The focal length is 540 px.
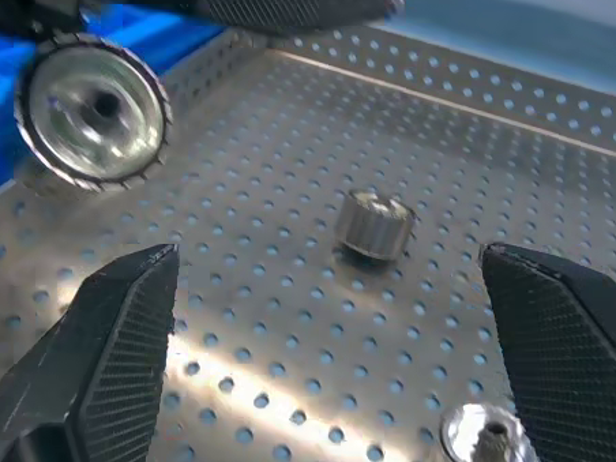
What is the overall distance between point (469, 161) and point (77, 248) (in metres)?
0.267

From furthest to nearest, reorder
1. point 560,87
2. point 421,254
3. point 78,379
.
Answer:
point 560,87
point 421,254
point 78,379

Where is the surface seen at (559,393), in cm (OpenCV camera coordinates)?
(3.6, 2.3, 8.1)

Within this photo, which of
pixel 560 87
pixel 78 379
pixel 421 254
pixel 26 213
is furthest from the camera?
pixel 560 87

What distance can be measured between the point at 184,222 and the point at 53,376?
0.745ft

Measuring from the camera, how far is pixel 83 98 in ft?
0.448

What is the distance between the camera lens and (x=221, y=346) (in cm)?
23.2

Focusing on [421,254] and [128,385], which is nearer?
[128,385]

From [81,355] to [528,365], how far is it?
2.69 inches

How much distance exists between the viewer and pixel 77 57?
0.435 feet

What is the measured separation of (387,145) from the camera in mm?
383

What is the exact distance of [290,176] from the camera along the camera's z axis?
0.336 m

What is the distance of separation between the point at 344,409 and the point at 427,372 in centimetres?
4.4

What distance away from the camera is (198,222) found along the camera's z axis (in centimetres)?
28.8

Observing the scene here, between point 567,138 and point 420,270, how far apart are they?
220mm

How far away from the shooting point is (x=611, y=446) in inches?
2.74

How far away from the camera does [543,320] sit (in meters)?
0.086

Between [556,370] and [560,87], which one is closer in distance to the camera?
[556,370]

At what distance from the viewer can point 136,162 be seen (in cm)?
14.3

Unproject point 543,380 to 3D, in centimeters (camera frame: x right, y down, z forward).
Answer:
(3.6, 2.3, 8.5)

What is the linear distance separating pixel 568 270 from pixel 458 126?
0.357 m

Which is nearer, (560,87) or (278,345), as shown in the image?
(278,345)

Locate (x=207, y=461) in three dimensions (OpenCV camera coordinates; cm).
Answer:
(-3.6, 8.3, 19.5)
